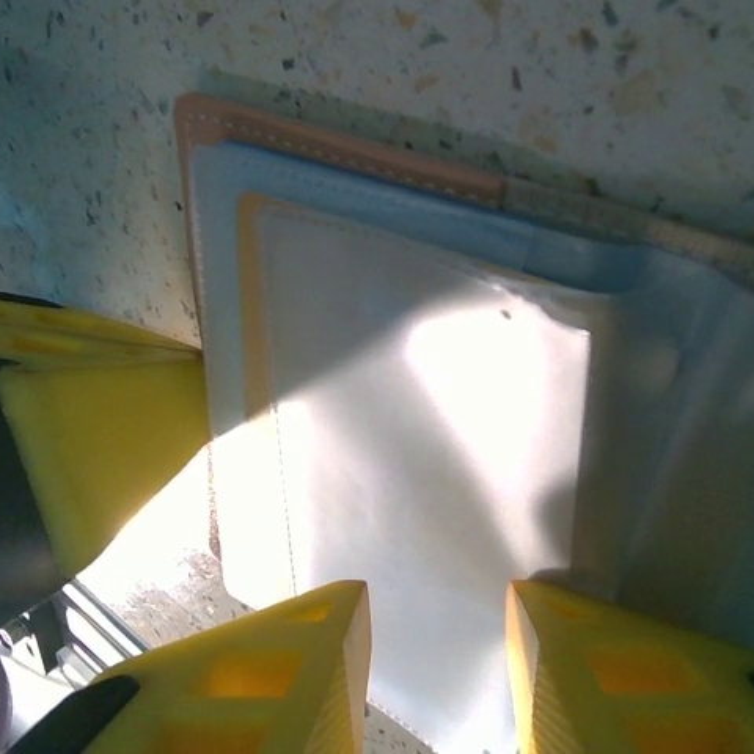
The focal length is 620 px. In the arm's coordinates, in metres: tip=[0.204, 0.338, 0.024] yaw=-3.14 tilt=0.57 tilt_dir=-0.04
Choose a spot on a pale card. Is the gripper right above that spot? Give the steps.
Pale card: at (428, 472)
Going straight down, the gripper lands at: (457, 589)
Offset right in the image ≈ -0.005 m
Offset up in the image ≈ 0.021 m
Image right, in the arm's axes = (cos(yaw), sin(yaw)) = (cos(-3.14), sin(-3.14)) = (-1.000, -0.002)
Image up, in the arm's axes = (-sin(yaw), cos(yaw)) = (0.002, -1.000)
Move = offset right × image right + offset up × image up = -0.005 × (-1.000, -0.002) + 0.021 × (0.002, -1.000) = (0.005, -0.021) m
New position = tip + move = (0.204, 0.338) + (0.005, -0.021) = (0.209, 0.317) m
Distance to move = √(0.005² + (-0.021)²) = 0.022 m
Lined up (within 0.02 m)? 0.022 ≥ 0.02, so no
